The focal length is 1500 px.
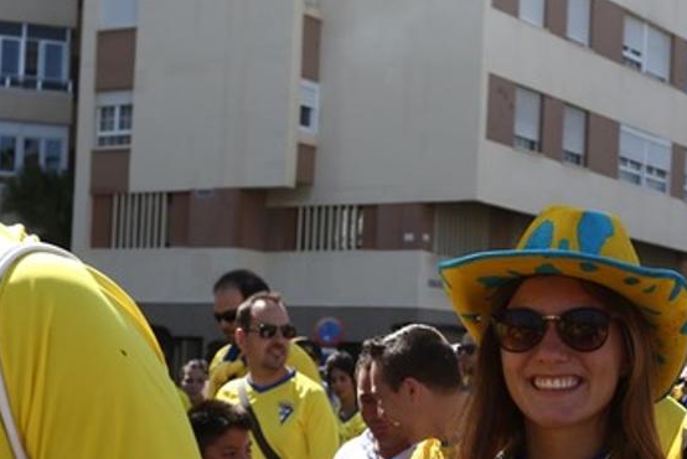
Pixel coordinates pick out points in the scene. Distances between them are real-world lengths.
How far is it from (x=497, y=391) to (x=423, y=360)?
2.48m

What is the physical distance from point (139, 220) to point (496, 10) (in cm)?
981

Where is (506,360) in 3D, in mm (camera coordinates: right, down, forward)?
(298, 239, 2731)

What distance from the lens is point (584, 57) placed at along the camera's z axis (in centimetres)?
3421

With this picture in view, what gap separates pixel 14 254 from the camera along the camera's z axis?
2081 mm

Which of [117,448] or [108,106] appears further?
[108,106]

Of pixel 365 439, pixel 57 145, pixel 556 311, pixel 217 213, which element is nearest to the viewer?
pixel 556 311

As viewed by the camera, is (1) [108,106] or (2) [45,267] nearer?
(2) [45,267]

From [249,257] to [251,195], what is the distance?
141 centimetres

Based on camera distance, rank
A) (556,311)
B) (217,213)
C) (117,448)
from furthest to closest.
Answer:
(217,213) → (556,311) → (117,448)

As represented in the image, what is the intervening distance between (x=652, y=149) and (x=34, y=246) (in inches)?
1403

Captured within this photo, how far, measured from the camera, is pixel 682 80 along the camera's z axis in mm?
37949

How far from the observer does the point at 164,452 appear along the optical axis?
194 centimetres

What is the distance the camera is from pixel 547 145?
33.1 metres

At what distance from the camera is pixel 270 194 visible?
33928 millimetres

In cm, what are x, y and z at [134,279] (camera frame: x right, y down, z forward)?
(-474, 117, 3490)

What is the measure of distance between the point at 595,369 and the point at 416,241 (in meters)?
28.9

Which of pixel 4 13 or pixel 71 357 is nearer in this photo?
pixel 71 357

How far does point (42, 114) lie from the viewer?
40.6m

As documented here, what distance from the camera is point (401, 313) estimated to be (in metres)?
31.0

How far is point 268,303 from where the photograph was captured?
8.11 metres

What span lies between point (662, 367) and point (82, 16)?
116 ft

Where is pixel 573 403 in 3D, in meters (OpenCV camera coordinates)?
(0.40, 0.31, 2.61)
